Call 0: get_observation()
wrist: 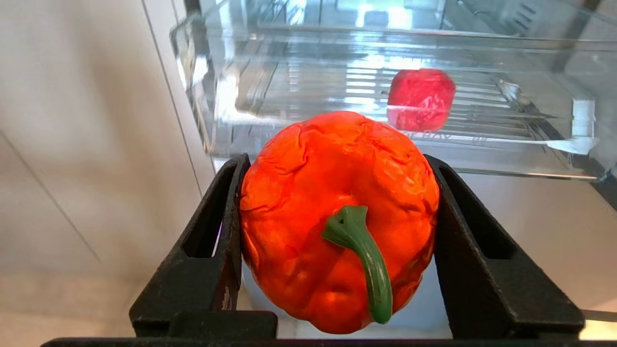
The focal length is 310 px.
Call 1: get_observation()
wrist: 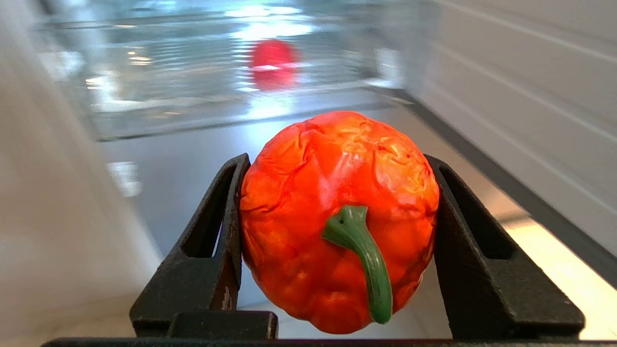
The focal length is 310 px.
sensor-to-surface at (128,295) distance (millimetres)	1015
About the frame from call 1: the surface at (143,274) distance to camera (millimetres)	958
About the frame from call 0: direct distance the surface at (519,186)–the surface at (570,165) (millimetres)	296
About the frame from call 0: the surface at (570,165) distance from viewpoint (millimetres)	374
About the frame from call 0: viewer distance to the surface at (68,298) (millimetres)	1120
